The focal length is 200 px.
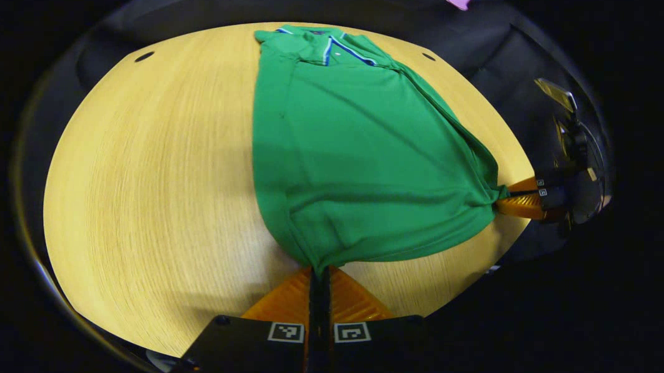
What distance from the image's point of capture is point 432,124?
0.776 ft

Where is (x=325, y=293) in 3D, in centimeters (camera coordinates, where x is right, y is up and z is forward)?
(-0.3, -7.0, 10.0)

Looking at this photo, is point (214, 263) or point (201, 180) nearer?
point (214, 263)

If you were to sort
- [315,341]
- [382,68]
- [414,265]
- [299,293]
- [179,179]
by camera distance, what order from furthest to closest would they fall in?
[382,68], [414,265], [179,179], [299,293], [315,341]

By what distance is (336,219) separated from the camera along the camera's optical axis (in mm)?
145

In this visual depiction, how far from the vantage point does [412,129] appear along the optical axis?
0.22 m

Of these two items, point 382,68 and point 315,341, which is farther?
point 382,68

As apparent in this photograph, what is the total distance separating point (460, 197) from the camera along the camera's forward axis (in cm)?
18.8

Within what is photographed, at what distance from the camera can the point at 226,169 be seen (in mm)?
142

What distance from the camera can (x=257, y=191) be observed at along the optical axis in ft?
0.46

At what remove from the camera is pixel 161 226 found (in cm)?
10.7

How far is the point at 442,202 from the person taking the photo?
179mm

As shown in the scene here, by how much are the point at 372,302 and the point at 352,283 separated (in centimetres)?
2.4

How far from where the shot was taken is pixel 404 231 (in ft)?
0.51

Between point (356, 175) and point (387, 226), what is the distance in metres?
0.05

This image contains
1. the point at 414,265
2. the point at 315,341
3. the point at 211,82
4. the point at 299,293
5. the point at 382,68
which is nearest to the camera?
the point at 315,341

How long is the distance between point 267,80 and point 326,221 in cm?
19.2

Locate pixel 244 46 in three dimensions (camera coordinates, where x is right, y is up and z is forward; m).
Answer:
(-0.149, 0.281, 0.242)

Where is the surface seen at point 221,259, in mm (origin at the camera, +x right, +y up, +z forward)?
(-75, -57, 113)

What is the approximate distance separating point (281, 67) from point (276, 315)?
0.936 feet

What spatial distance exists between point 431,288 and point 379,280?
2.24 inches

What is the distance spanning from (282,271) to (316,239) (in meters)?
0.04
